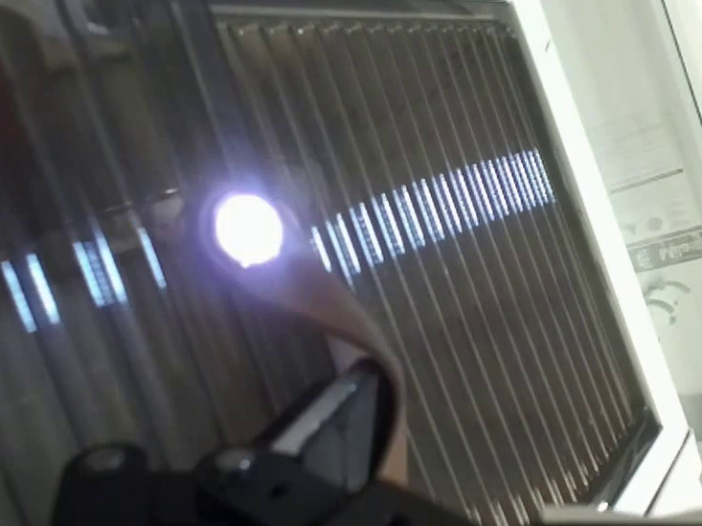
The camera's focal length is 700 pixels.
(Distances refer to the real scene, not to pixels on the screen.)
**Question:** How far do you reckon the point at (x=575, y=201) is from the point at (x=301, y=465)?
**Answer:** about 23.1 centimeters

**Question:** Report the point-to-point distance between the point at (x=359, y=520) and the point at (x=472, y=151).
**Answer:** about 19.7 centimeters

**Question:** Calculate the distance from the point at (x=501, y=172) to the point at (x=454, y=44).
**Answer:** about 5.3 centimeters

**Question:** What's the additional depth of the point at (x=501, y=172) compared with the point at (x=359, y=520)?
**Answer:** about 18.3 centimeters

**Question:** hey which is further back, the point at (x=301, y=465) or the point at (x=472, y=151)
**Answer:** the point at (x=472, y=151)

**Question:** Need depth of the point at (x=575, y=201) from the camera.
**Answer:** about 30.4 centimeters

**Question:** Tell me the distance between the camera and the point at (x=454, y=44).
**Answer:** about 27.0 centimeters

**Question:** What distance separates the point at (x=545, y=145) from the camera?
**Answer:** about 29.6 centimeters

